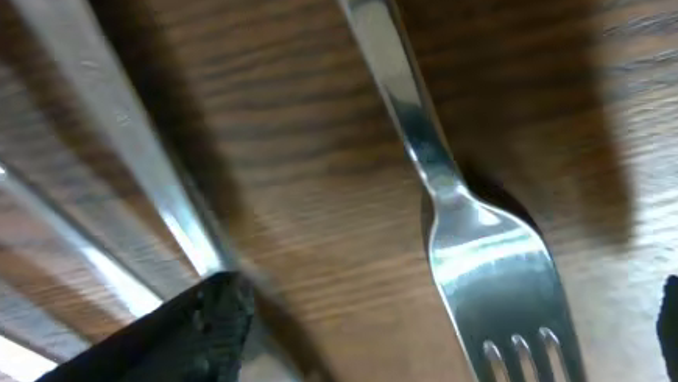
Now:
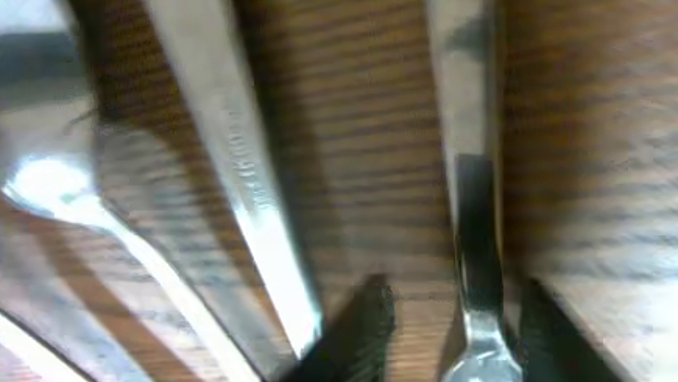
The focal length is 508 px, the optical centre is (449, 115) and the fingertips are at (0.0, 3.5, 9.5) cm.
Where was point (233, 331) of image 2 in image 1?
[110, 245]
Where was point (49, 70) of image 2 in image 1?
out of view
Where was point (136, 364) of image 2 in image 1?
[21, 296]
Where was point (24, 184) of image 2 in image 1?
out of view
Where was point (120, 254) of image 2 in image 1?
out of view
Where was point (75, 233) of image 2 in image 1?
out of view
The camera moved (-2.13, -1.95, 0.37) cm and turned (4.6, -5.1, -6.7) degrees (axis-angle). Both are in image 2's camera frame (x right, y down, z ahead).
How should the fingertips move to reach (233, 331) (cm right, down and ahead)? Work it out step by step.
In image 1: (110, 245)
Lens distortion: small
Corrected for the turn = (110, 245) rotated by (-4.6, 5.1, 6.7) degrees = (151, 244)
Parallax in y = 244 - 331 = -87 px
Pixels from centre = 244 - 115 = 129 px
Depth = (focal length × move down - pixels from centre × move ahead) / parallax = (508 × (-1.95) - 129 × 0.37) / (-87) = (-990.6 - 47.73) / (-87) = -1038.33 / (-87) = 11.9 cm
Right of the camera = (x - centre x) × depth / focal length = (233 - 449) × 11.9 / 508 = -5.1 cm
Down from the camera = (y - centre y) × depth / focal length = (331 - 115) × 11.9 / 508 = 5.1 cm
From the fingertips = (right, down, depth) - fingertips = (-5.1, 5.1, 11.9) - (0.0, 3.5, 9.5) = (-5.1, 1.6, 2.4) cm
Between the fingers? no
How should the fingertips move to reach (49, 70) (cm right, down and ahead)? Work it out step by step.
In image 1: out of view, so can't triangulate
Estimated depth ≈ 10.4 cm
Right of the camera = (x - centre x) × depth / focal length = (49 - 449) × 10.4 / 508 = -8.2 cm
Down from the camera = (y - centre y) × depth / focal length = (70 - 115) × 10.4 / 508 = -0.9 cm
From the fingertips = (right, down, depth) - fingertips = (-8.2, -0.9, 10.4) - (0.0, 3.5, 9.5) = (-8.2, -4.4, 0.9) cm
Between the fingers? no
